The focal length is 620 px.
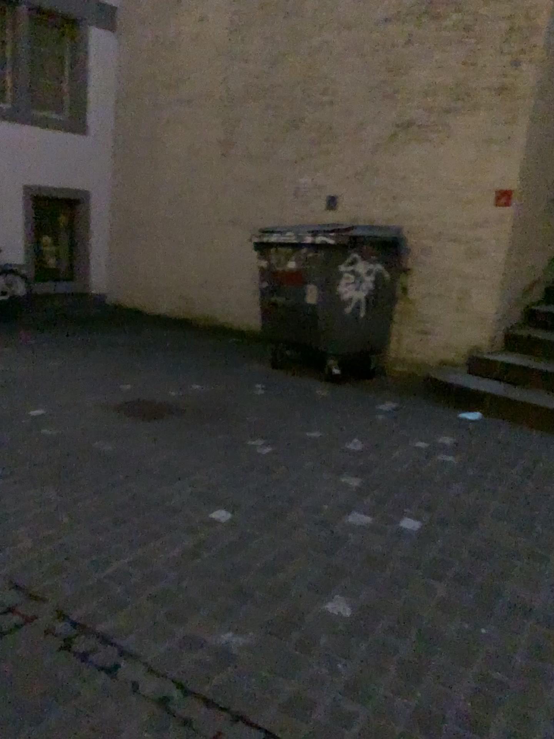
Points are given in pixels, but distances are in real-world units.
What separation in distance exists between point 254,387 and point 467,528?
247 centimetres

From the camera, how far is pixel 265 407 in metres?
4.49

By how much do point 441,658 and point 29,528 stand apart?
1826 mm

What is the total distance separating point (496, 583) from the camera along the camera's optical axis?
2.41 meters

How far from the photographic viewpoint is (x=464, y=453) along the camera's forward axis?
3.67 m

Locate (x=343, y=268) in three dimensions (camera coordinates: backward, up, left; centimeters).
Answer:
(-491, 74, -54)

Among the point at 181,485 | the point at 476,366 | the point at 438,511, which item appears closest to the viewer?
the point at 438,511

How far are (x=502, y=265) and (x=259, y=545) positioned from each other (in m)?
3.16

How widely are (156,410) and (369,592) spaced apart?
2.41 m

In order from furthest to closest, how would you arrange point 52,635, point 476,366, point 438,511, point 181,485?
point 476,366 > point 181,485 > point 438,511 > point 52,635

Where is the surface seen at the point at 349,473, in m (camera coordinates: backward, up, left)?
(-3.40, -0.62, -0.40)

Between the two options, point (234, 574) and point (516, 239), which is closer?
point (234, 574)

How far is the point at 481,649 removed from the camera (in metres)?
2.05

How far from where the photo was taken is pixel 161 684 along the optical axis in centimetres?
190

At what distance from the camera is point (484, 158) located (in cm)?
478

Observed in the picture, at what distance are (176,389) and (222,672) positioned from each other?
3.09 metres

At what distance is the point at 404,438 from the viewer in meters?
3.89

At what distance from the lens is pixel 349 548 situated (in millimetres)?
2645

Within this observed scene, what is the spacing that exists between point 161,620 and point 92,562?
0.49 m

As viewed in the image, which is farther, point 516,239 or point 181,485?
point 516,239

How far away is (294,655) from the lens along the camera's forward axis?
202cm

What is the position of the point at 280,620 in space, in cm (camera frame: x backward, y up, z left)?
(-219, -92, -1)
